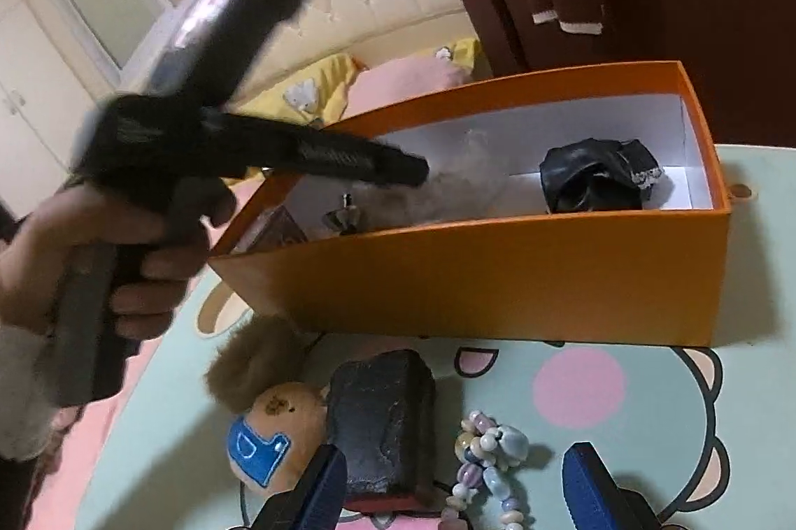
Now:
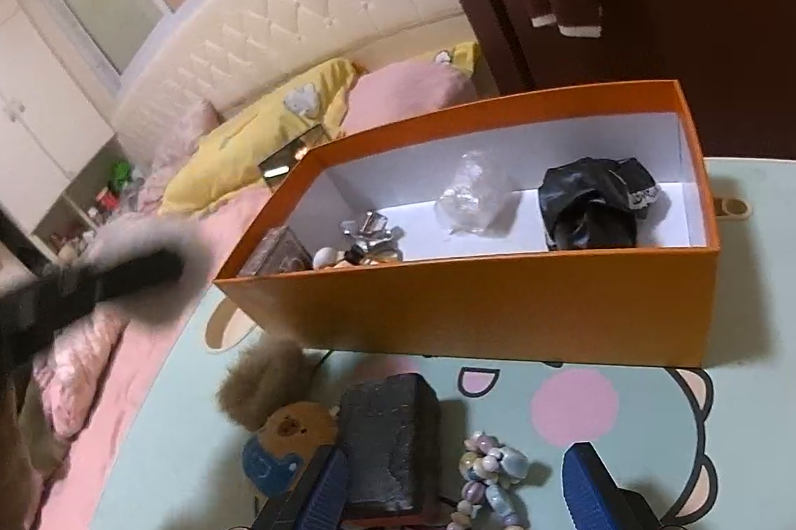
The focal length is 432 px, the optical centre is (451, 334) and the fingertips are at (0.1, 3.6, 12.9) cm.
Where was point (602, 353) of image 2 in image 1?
[607, 331]
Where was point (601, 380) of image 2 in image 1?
[606, 360]
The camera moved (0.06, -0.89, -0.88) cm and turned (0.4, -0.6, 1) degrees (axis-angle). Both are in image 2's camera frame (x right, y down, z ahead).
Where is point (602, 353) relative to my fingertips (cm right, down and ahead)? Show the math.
Same point in image 1: (607, 331)
Lens distortion: small
Without the rotation = (607, 331) rotated by (-0.4, 0.6, -1) degrees = (612, 331)
Parallax in y = 331 − 353 = -22 px
Pixels from centre = 331 − 334 = -3 px
Depth = (focal length × move down − pixels from centre × move ahead) ÷ parallax = (432 × (-0.89) − (-3) × (-0.88)) ÷ (-22) = (-384.48 − 2.64) ÷ (-22) = -387.12 ÷ (-22) = 17.6 cm
Right of the camera ≈ 6.5 cm
Down from the camera ≈ 0.8 cm
Offset = (right, down, depth) − fingertips = (6.5, 0.8, 17.6) − (0.1, 3.6, 12.9) = (6.4, -2.8, 4.7) cm
Between the fingers? no
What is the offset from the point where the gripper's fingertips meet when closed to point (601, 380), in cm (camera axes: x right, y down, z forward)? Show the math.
Same point in image 1: (606, 360)
Lens distortion: small
Without the rotation = (606, 360) rotated by (-0.4, 0.6, -1) degrees = (612, 360)
Parallax in y = 360 − 380 = -20 px
Pixels from centre = 360 − 334 = 26 px
Depth = (focal length × move down − pixels from centre × move ahead) ÷ parallax = (432 × (-0.89) − 26 × (-0.88)) ÷ (-20) = (-384.48 − (-22.88)) ÷ (-20) = -361.6 ÷ (-20) = 18.1 cm
Right of the camera ≈ 6.6 cm
Down from the camera ≈ 2.1 cm
Offset = (right, down, depth) − fingertips = (6.6, 2.1, 18.1) − (0.1, 3.6, 12.9) = (6.5, -1.5, 5.2) cm
Between the fingers? no
